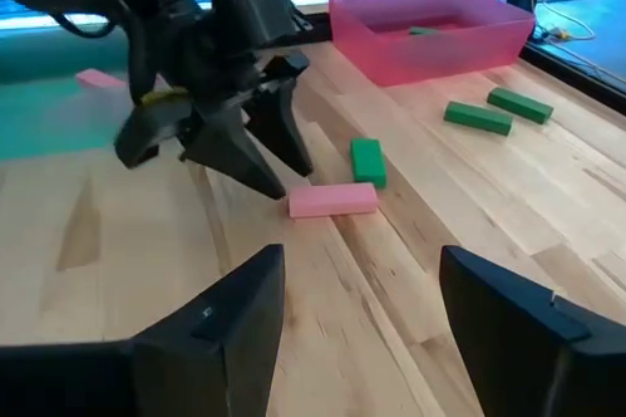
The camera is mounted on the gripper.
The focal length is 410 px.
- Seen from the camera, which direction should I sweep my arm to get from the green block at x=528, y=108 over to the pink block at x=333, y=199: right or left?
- Left.
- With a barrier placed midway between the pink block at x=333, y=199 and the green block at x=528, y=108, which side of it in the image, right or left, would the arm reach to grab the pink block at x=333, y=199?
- Left.
